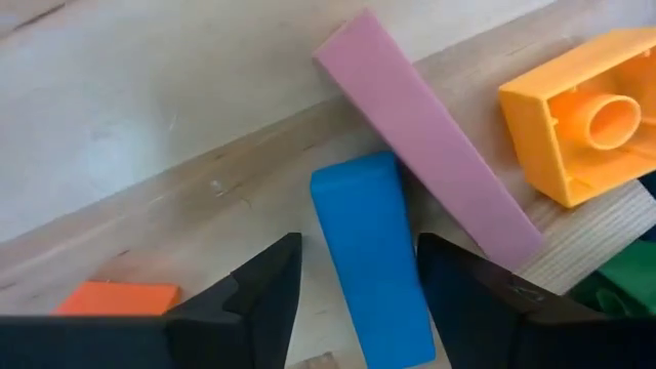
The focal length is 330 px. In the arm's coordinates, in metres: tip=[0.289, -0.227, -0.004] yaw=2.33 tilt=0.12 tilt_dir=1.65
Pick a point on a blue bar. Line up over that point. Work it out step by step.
Blue bar: pixel (371, 257)
Where the gripper would land: (361, 245)
Error right in the image: about 0.001 m
Error up in the image: about 0.004 m
Image right, in the arm's axes = (cos(yaw), sin(yaw)) = (cos(2.33), sin(2.33)) = (-0.688, 0.725)
Image up, in the arm's axes = (-sin(yaw), cos(yaw)) = (-0.725, -0.688)
Move = error right * image right + error up * image up = 0.001 * (-0.688, 0.725) + 0.004 * (-0.725, -0.688) = (-0.004, -0.002) m
Goal = tip + move = (0.289, -0.227) + (-0.004, -0.002) = (0.285, -0.229) m
Length of the move = sqrt((-0.004)^2 + (-0.002)^2) = 0.004 m
Lined up before the move (within 0.02 m)? 0.004 < 0.02, so yes
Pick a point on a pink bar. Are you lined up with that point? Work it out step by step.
Pink bar: pixel (425, 154)
Where the gripper would land: (361, 245)
Error right in the image: about 0.013 m
Error up in the image: about 0.035 m
Image right, in the arm's axes = (cos(yaw), sin(yaw)) = (cos(2.33), sin(2.33)) = (-0.688, 0.725)
Image up, in the arm's axes = (-sin(yaw), cos(yaw)) = (-0.725, -0.688)
Move = error right * image right + error up * image up = 0.013 * (-0.688, 0.725) + 0.035 * (-0.725, -0.688) = (-0.034, -0.015) m
Goal = tip + move = (0.289, -0.227) + (-0.034, -0.015) = (0.255, -0.242) m
Length of the move = sqrt((-0.034)^2 + (-0.015)^2) = 0.037 m
Lined up (within 0.02 m)? 0.037 >= 0.02, so no
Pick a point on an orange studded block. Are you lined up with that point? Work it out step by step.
Orange studded block: pixel (584, 97)
Where the gripper would land: (361, 245)
Error right in the image: about 0.049 m
Error up in the image: about 0.049 m
Image right, in the arm's axes = (cos(yaw), sin(yaw)) = (cos(2.33), sin(2.33)) = (-0.688, 0.725)
Image up, in the arm's axes = (-sin(yaw), cos(yaw)) = (-0.725, -0.688)
Move = error right * image right + error up * image up = 0.049 * (-0.688, 0.725) + 0.049 * (-0.725, -0.688) = (-0.069, 0.002) m
Goal = tip + move = (0.289, -0.227) + (-0.069, 0.002) = (0.220, -0.225) m
Length of the move = sqrt((-0.069)^2 + 0.002^2) = 0.069 m
Lined up (within 0.02 m)? 0.069 >= 0.02, so no
